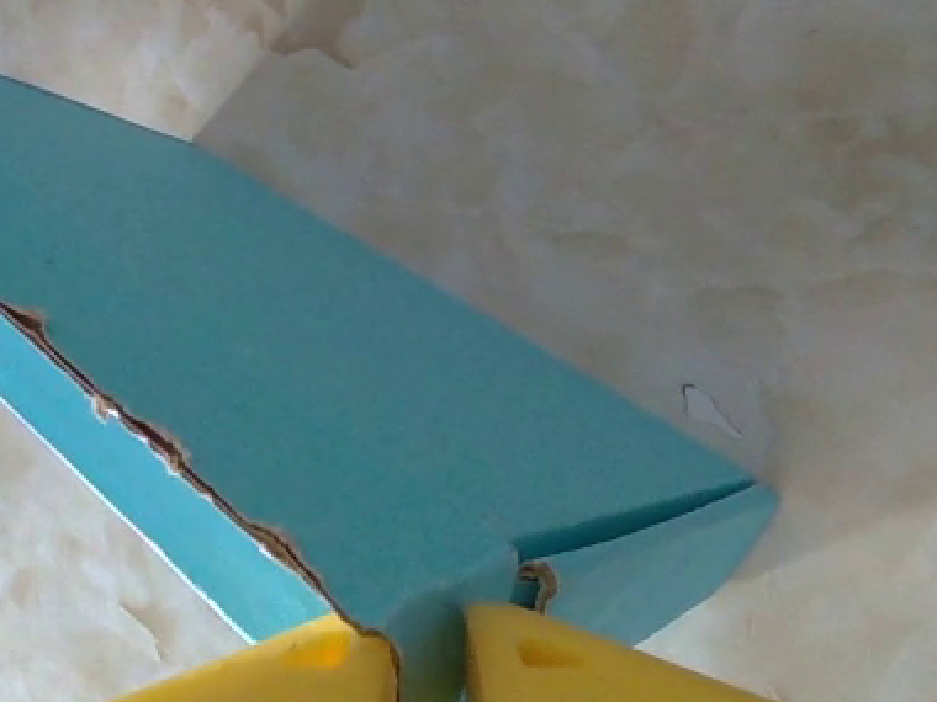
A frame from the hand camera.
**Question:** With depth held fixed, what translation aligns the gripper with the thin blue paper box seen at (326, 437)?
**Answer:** 0.5 inches to the left, 0.2 inches up

